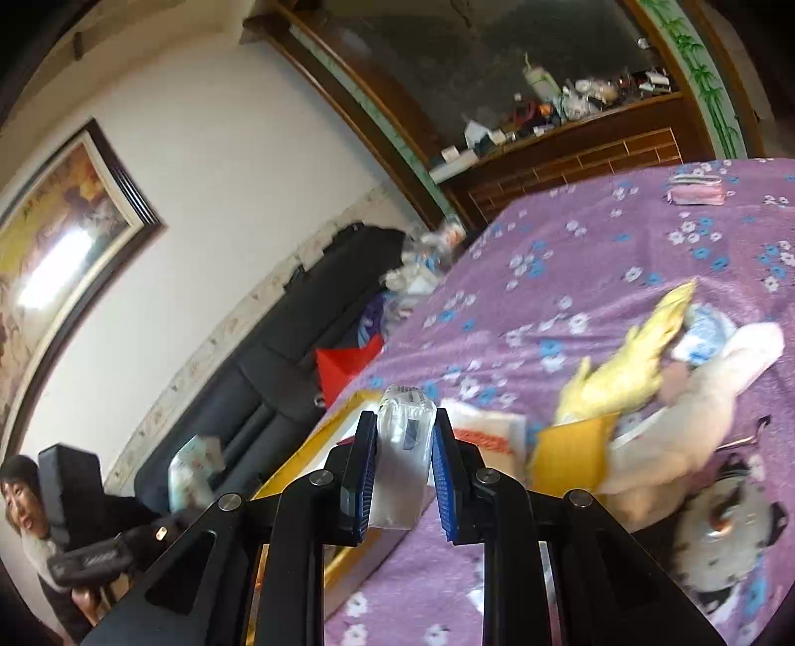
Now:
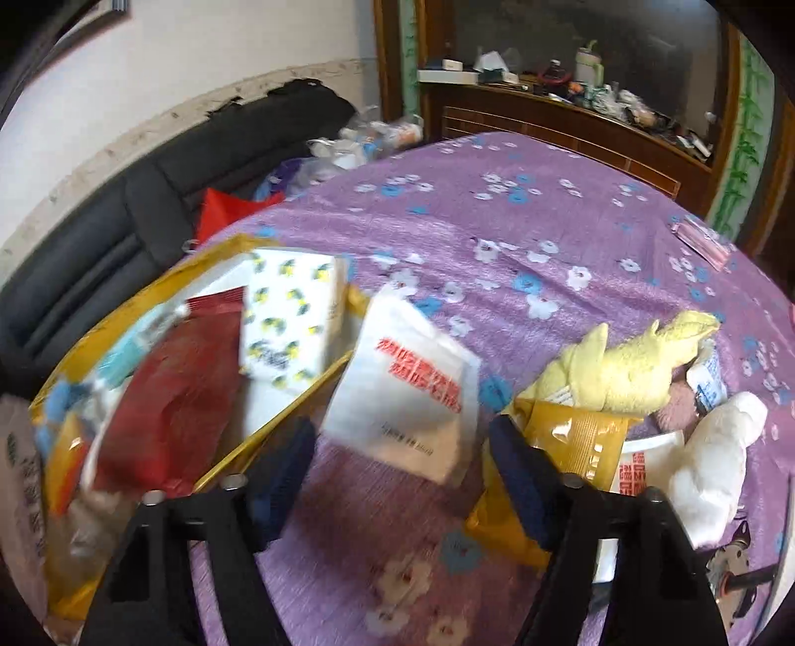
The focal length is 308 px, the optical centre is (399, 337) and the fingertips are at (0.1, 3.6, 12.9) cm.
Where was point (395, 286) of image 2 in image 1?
[465, 390]
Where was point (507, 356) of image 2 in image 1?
[542, 405]
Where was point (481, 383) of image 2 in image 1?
[527, 430]
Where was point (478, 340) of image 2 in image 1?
[519, 403]
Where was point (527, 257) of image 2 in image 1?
[539, 329]
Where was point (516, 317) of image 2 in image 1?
[542, 377]
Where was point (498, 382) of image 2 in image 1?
[537, 426]
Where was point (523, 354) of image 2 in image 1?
[553, 399]
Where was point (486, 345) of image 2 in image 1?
[526, 405]
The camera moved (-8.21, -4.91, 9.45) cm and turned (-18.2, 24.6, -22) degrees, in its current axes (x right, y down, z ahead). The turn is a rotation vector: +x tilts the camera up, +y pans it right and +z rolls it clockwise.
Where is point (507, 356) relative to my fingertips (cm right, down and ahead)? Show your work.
In image 1: (542, 405)
Lens distortion: small
Corrected for the turn = (542, 405) rotated by (18.2, -24.6, 22) degrees = (387, 325)
Shift in x = 387 - 507 = -120 px
Pixels from centre = 387 - 399 = -12 px
Depth = (focal length × move right - pixels from centre × move ahead) / shift = (308 × (-8.21) - (-12) × 9.45) / (-120) = (-2528.68 - (-113.4)) / (-120) = -2415.28 / (-120) = 20.1 cm
Right of the camera ≈ 7.4 cm
Down from the camera ≈ 1.3 cm
Offset = (right, down, depth) - fingertips = (7.4, 1.3, 20.1) - (0.1, 3.6, 12.9) = (7.3, -2.3, 7.2) cm
Between the fingers? no
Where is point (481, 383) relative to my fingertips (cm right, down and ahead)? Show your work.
In image 1: (527, 430)
Lens distortion: small
Corrected for the turn = (527, 430) rotated by (18.2, -24.6, 22) degrees = (366, 340)
Shift in x = 366 - 481 = -115 px
Pixels from centre = 366 - 399 = -33 px
Depth = (focal length × move right - pixels from centre × move ahead) / shift = (308 × (-8.21) - (-33) × 9.45) / (-115) = (-2528.68 - (-311.85)) / (-115) = -2216.83 / (-115) = 19.3 cm
Right of the camera ≈ 5.3 cm
Down from the camera ≈ 3.0 cm
Offset = (right, down, depth) - fingertips = (5.3, 3.0, 19.3) - (0.1, 3.6, 12.9) = (5.2, -0.6, 6.4) cm
Between the fingers? no
